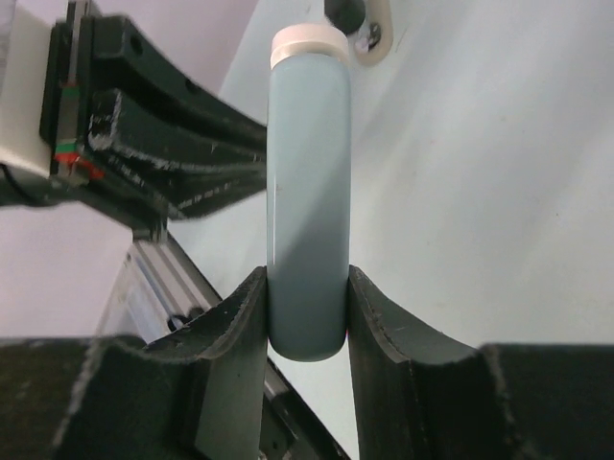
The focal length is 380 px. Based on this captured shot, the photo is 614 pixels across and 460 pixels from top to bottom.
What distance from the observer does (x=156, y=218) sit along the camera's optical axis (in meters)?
0.208

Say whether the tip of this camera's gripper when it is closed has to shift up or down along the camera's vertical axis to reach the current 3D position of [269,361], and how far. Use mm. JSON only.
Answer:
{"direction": "down", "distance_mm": 107}

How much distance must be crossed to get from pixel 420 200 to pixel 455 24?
0.144 meters

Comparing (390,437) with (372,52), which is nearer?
(390,437)

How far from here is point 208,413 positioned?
61 millimetres

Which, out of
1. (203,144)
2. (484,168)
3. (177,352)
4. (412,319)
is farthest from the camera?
(484,168)

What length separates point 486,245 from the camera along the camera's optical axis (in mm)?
248

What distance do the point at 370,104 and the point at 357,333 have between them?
0.264 metres

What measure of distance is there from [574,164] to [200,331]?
239 millimetres

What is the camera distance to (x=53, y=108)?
0.489ft

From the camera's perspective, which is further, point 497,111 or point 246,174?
point 497,111

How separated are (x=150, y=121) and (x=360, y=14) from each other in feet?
0.799

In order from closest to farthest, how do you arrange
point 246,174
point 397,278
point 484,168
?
point 246,174
point 484,168
point 397,278

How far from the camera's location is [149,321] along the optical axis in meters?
0.520

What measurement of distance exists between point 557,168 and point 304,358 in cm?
20.2

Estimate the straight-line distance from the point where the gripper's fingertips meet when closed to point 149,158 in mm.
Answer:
88

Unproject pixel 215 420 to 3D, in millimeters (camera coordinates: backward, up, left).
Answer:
(-65, -33, 16)

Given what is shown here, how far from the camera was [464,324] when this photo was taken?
249 millimetres

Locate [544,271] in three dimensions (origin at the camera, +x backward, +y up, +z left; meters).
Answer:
(-0.223, -0.023, -0.142)

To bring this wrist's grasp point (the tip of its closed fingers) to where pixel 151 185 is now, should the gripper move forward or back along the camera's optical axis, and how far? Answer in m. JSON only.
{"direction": "forward", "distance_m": 0.035}

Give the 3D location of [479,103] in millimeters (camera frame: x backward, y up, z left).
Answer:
(-268, 94, -123)

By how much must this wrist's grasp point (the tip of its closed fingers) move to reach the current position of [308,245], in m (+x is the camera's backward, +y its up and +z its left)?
(0.021, 0.013, -0.001)

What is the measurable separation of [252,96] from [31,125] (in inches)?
13.46

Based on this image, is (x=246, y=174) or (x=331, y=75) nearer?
(x=331, y=75)

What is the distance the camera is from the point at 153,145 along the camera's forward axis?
165 mm

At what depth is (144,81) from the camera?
0.162m

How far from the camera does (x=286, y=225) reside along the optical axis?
0.418 ft
